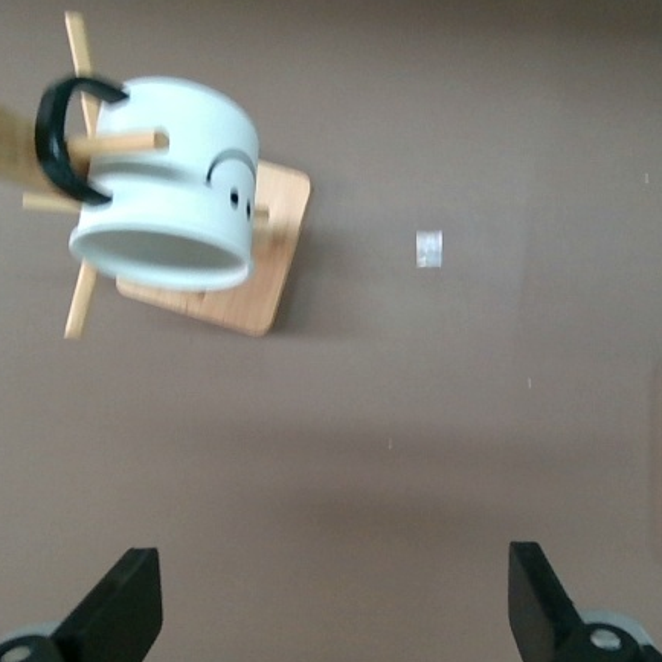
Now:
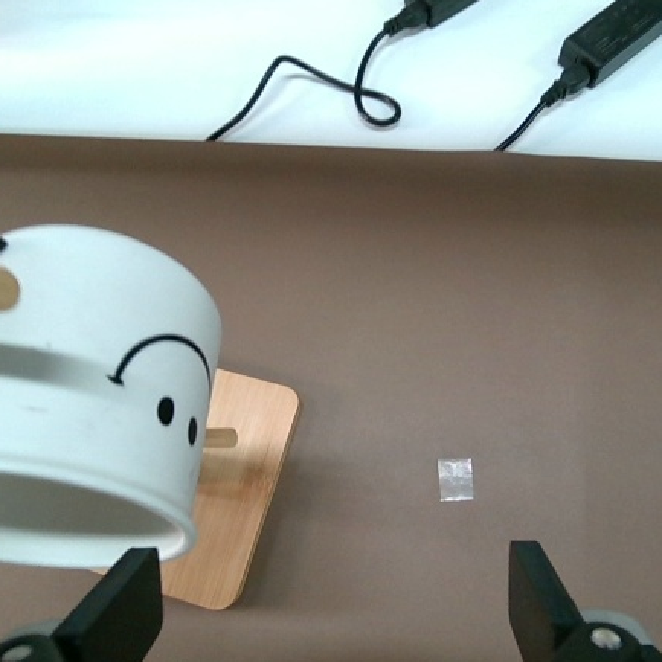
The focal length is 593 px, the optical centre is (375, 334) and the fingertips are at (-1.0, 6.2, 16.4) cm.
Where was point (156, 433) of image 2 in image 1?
[231, 213]
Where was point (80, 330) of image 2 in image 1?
[185, 150]
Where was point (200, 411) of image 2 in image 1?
[251, 199]
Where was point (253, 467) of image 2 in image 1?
[278, 235]
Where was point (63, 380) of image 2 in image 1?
[182, 182]
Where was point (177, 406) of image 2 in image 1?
[239, 197]
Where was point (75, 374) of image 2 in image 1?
[188, 178]
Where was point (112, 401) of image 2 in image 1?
[207, 194]
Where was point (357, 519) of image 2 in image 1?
[355, 276]
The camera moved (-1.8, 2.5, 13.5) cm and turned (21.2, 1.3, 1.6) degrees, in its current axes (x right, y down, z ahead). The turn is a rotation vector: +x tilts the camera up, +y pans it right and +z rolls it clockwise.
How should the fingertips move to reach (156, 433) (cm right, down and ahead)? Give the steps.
In image 1: (231, 213)
Lens distortion: small
Corrected for the turn = (231, 213) rotated by (-21.2, -1.3, -1.6) degrees = (217, 439)
Disparity in x = 217 - 156 = 61 px
Pixels from centre = 217 - 375 = -158 px
Depth = (focal length · move right - pixels from centre · move ahead) / disparity = (593 · (-1.8) - (-158) · 13.5) / 61 = (-1067.4 - (-2133)) / 61 = 1065.6 / 61 = 17.5 cm
Right of the camera = (x - centre x) · depth / focal length = (156 - 375) · 17.5 / 593 = -6.5 cm
Down from the camera = (y - centre y) · depth / focal length = (433 - 334) · 17.5 / 593 = 2.9 cm
Offset = (right, down, depth) - fingertips = (-6.5, 2.9, 17.5) - (-1.0, 6.2, 16.4) = (-5.5, -3.3, 1.1) cm
If I closed now, would that point be between the fingertips? no
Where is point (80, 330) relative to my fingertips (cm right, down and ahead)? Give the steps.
In image 1: (185, 150)
Lens distortion: small
Corrected for the turn = (185, 150) rotated by (-21.2, -1.3, -1.6) degrees = (176, 380)
Disparity in x = 176 - 80 = 96 px
Pixels from centre = 176 - 375 = -199 px
Depth = (focal length · move right - pixels from centre · move ahead) / disparity = (593 · (-1.8) - (-199) · 13.5) / 96 = (-1067.4 - (-2686.5)) / 96 = 1619.1 / 96 = 16.9 cm
Right of the camera = (x - centre x) · depth / focal length = (80 - 375) · 16.9 / 593 = -8.4 cm
Down from the camera = (y - centre y) · depth / focal length = (330 - 334) · 16.9 / 593 = -0.1 cm
Offset = (right, down, depth) - fingertips = (-8.4, -0.1, 16.9) - (-1.0, 6.2, 16.4) = (-7.4, -6.3, 0.5) cm
If I closed now, would that point be between the fingertips? no
